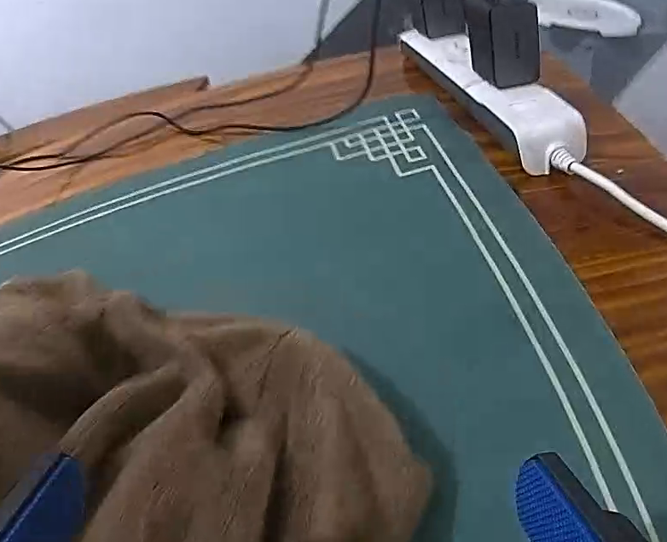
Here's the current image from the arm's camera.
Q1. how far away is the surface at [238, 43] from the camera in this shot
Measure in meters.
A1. 1.78 m or so.

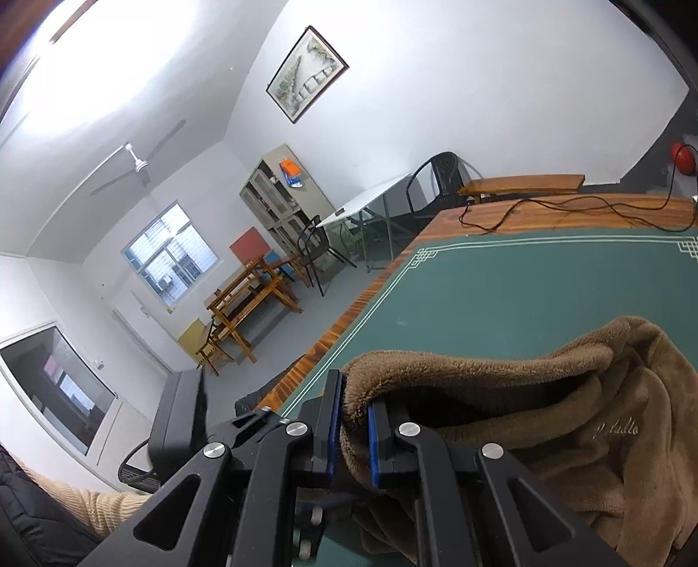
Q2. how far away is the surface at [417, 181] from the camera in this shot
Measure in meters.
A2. 2.31 m or so.

